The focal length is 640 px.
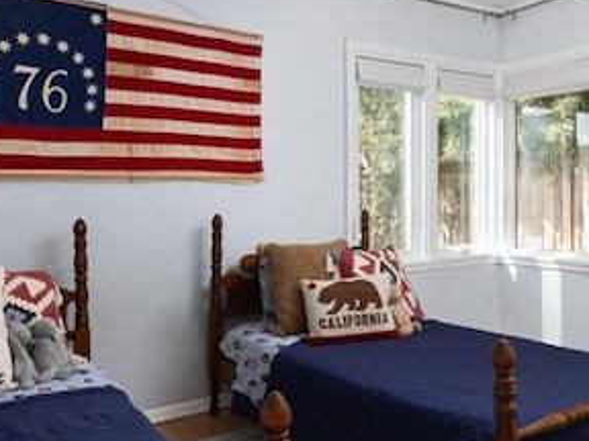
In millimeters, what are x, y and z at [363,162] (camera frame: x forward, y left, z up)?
(4151, -456, 378)

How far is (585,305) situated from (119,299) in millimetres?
2889

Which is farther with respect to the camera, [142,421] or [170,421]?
[170,421]

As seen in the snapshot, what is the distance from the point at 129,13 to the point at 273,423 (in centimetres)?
264

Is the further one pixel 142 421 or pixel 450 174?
pixel 450 174

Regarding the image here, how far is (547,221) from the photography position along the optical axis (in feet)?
14.6

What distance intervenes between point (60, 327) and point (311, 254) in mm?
1256

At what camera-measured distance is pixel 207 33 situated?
139 inches

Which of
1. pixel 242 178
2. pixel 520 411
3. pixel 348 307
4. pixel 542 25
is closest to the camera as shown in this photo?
pixel 520 411

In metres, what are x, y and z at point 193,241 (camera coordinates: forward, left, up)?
(3.52, 0.53, -0.12)

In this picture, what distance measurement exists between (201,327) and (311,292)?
797 mm

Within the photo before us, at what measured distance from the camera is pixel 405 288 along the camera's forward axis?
3.37 metres

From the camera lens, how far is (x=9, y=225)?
3089 mm

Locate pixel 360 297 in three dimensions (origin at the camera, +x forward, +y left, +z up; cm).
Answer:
(311, -33, -38)

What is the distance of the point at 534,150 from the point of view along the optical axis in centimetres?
455

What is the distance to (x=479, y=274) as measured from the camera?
455 centimetres

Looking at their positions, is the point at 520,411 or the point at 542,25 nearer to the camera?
the point at 520,411

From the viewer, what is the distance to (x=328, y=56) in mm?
3911

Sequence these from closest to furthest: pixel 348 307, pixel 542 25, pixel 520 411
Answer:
pixel 520 411
pixel 348 307
pixel 542 25

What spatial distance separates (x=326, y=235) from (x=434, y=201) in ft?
3.01

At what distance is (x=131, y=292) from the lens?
11.1 feet

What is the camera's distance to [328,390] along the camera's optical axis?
251 centimetres

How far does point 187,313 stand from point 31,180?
3.35ft
